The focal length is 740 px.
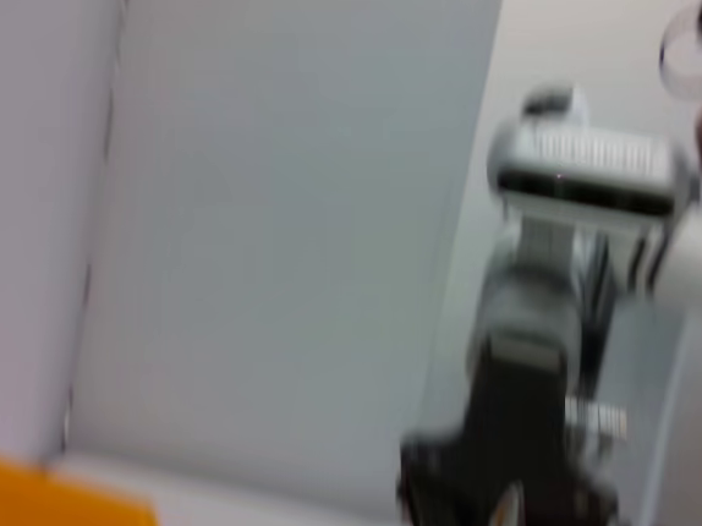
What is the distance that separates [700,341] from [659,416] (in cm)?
91.3

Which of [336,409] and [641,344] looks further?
[641,344]

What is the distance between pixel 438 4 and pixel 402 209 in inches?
8.51

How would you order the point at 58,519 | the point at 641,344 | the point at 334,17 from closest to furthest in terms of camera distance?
the point at 58,519 < the point at 334,17 < the point at 641,344

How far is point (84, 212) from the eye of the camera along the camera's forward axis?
2.656 feet

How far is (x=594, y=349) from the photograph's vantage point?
6.408 feet

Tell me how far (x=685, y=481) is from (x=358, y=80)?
2.52m

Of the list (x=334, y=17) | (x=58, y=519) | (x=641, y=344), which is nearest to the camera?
(x=58, y=519)

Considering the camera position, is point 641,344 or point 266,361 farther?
point 641,344

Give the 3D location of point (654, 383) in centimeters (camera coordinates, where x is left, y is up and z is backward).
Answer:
(-78.0, -31.0, -193.7)

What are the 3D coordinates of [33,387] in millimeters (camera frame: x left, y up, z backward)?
(323, -126, -760)

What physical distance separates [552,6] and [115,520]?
234.1 centimetres

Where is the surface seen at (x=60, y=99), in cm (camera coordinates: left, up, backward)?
(27.2, 15.3, -70.2)

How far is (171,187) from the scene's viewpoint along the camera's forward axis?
2.722ft

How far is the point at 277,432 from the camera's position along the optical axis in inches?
33.02

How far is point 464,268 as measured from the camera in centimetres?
262.5

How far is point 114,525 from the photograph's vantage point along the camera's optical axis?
48.3cm

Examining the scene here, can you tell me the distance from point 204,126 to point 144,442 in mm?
365

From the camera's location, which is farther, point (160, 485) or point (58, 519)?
point (160, 485)

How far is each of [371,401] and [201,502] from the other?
20.8 centimetres

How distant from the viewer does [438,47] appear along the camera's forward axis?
0.79 metres

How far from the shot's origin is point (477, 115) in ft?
2.60

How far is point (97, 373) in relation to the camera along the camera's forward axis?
85.2cm
